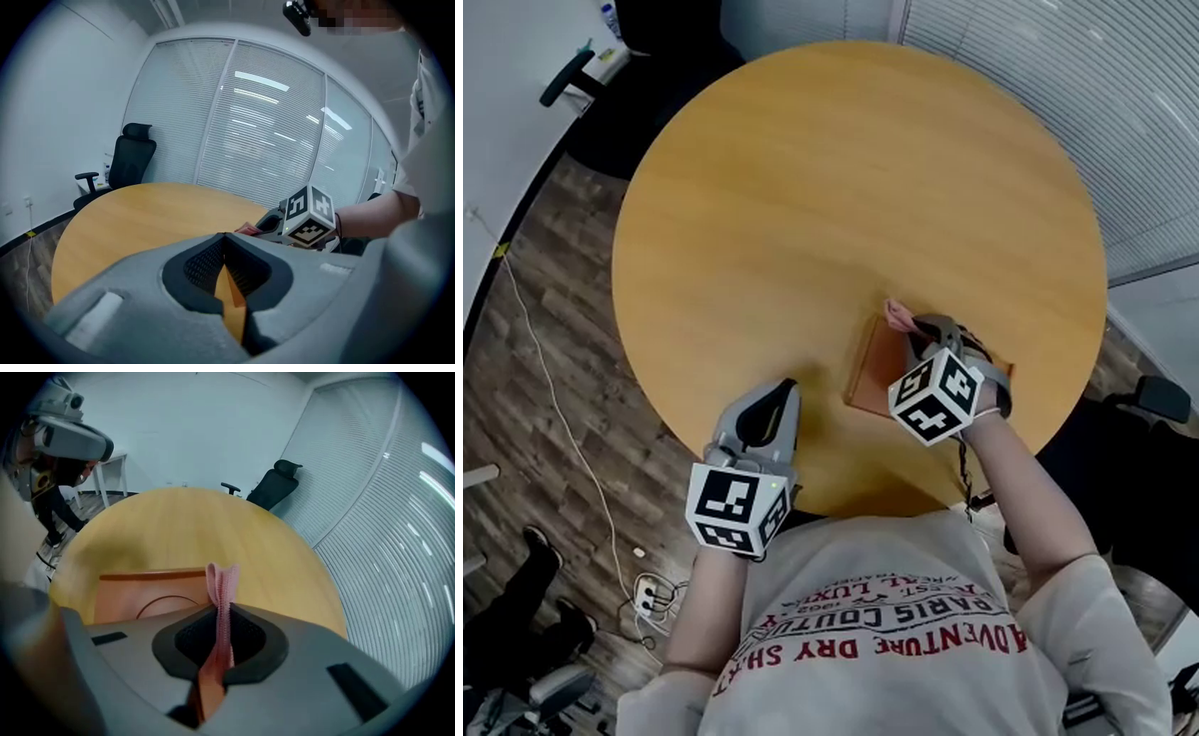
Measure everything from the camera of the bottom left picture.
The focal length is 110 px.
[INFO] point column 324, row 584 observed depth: 0.366 m
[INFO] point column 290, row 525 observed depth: 0.926 m
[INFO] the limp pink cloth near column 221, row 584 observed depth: 0.097 m
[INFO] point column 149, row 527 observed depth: 0.247 m
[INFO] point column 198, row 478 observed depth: 1.455 m
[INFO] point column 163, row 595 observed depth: 0.107 m
